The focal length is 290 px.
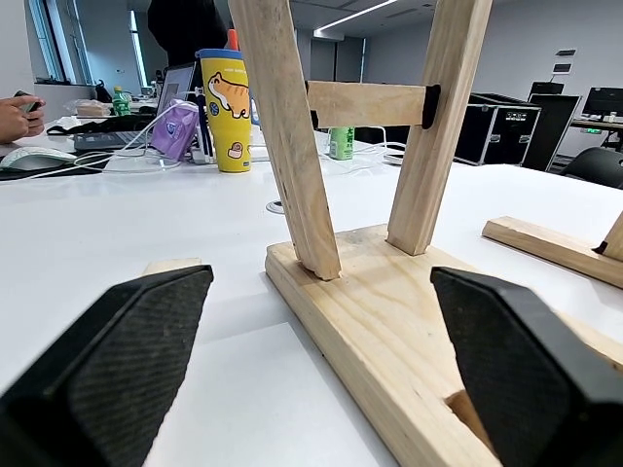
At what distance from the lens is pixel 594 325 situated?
8.24 inches

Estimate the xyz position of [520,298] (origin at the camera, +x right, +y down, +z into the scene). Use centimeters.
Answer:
(4.5, 1.0, 6.5)

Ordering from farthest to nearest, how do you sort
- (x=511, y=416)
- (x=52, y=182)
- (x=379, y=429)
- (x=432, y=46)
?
(x=52, y=182), (x=432, y=46), (x=379, y=429), (x=511, y=416)

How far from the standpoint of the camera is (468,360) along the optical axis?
7.7 cm

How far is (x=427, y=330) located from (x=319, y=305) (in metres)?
0.06

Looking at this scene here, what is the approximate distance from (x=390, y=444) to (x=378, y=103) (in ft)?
0.63

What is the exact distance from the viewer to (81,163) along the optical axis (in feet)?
2.05

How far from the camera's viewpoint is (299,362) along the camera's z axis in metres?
0.17

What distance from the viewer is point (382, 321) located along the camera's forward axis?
0.17 metres

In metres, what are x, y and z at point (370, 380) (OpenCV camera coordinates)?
(0.024, 0.058, 0.135)

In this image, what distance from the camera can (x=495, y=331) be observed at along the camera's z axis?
2.57 inches

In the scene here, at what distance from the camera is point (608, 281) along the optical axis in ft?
0.84

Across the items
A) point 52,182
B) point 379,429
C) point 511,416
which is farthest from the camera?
point 52,182

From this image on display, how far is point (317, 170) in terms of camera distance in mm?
174

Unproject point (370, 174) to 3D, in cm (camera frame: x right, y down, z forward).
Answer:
(11.3, -17.2, 63.1)

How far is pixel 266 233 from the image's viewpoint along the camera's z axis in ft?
1.06

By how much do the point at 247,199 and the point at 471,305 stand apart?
40.0 centimetres

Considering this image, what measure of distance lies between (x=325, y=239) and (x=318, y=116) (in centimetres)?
7.6

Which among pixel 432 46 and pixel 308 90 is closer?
pixel 308 90

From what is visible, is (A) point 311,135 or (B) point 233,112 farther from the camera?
(B) point 233,112

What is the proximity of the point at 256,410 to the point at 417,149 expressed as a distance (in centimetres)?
21.2

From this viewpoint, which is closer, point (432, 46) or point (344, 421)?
point (344, 421)

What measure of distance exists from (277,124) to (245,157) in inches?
19.37
